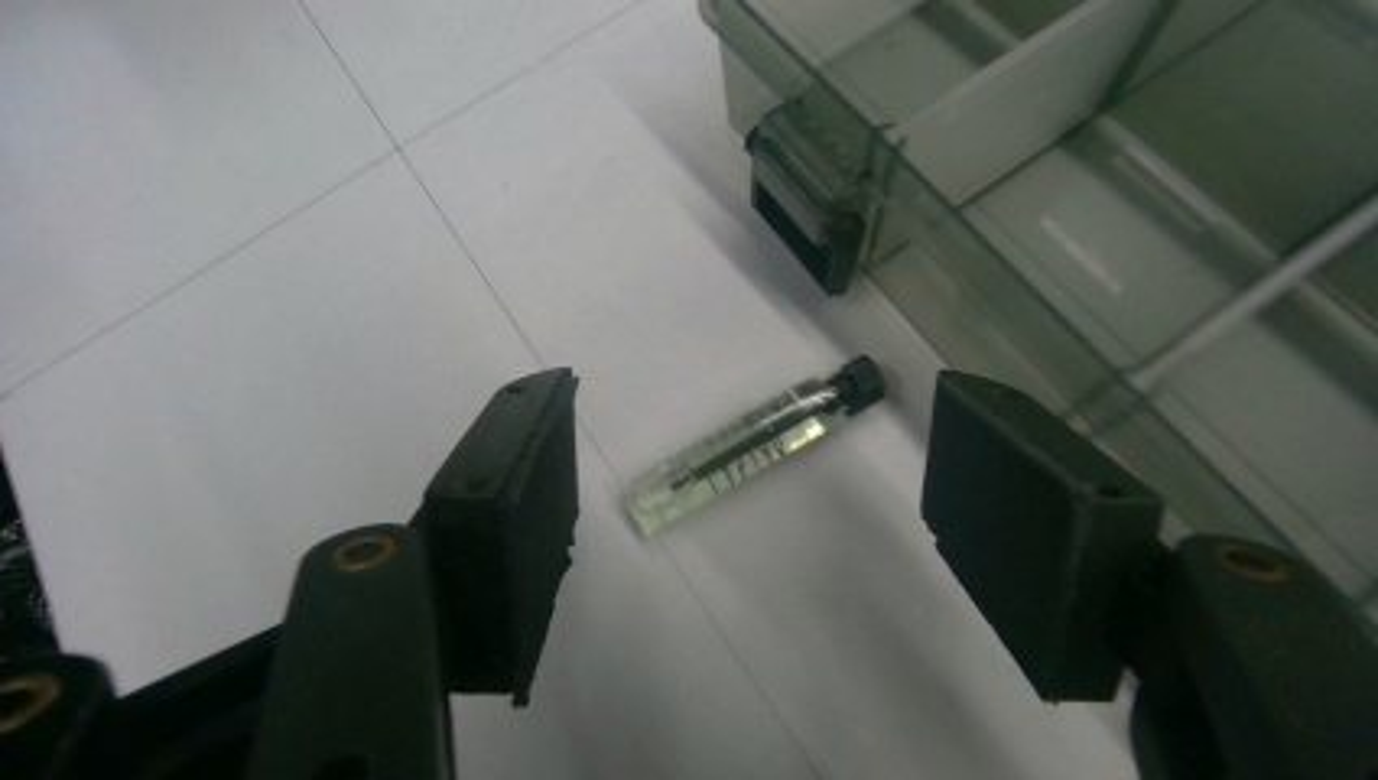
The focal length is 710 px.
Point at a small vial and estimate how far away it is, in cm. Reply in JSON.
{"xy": [801, 414], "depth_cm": 13.0}
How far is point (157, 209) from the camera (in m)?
0.169
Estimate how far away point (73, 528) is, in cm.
14.4
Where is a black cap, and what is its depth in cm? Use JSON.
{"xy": [859, 381], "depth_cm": 12.8}
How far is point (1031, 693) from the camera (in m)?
0.115
